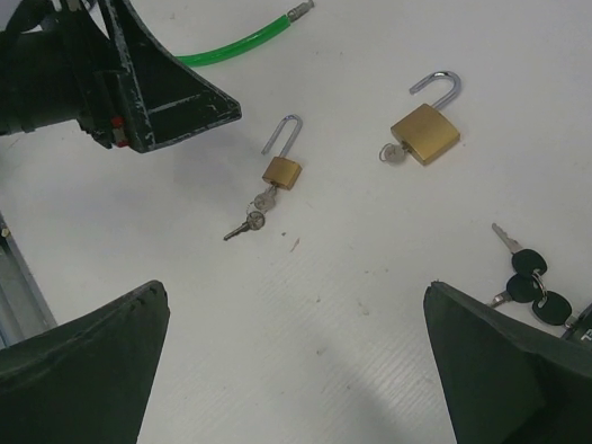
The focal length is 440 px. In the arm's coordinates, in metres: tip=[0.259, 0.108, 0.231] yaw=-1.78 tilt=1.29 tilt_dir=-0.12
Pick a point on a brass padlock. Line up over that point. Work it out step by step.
Brass padlock: at (425, 134)
Going straight down, the gripper lands at: (380, 364)
Offset right in the picture ≈ 0.055 m
Offset up in the picture ≈ 0.190 m
Picture right, in the arm's axes = (cos(yaw), sin(yaw)) = (cos(-1.78), sin(-1.78)) = (-0.208, -0.978)
Picture up, in the arm's axes = (-sin(yaw), cos(yaw)) = (0.978, -0.208)
Move = offset right × picture right + offset up × picture up = 0.055 × (-0.208, -0.978) + 0.190 × (0.978, -0.208) = (0.174, -0.093) m
Goal = tip + move = (0.259, 0.108) + (0.174, -0.093) = (0.433, 0.015) m
Length of the move = √(0.174² + (-0.093)²) = 0.197 m
Lined up to begin with (within 0.02 m)? 0.197 ≥ 0.02, so no
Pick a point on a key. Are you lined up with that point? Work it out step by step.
Key: at (528, 262)
Going straight down, the gripper lands at: (380, 364)
Offset right in the picture ≈ 0.117 m
Offset up in the picture ≈ 0.069 m
Picture right, in the arm's axes = (cos(yaw), sin(yaw)) = (cos(-1.78), sin(-1.78)) = (-0.208, -0.978)
Picture up, in the arm's axes = (-sin(yaw), cos(yaw)) = (0.978, -0.208)
Move = offset right × picture right + offset up × picture up = 0.117 × (-0.208, -0.978) + 0.069 × (0.978, -0.208) = (0.043, -0.129) m
Goal = tip + move = (0.259, 0.108) + (0.043, -0.129) = (0.302, -0.021) m
Length of the move = √(0.043² + (-0.129)²) = 0.136 m
Lined up (within 0.02 m)? 0.136 ≥ 0.02, so no
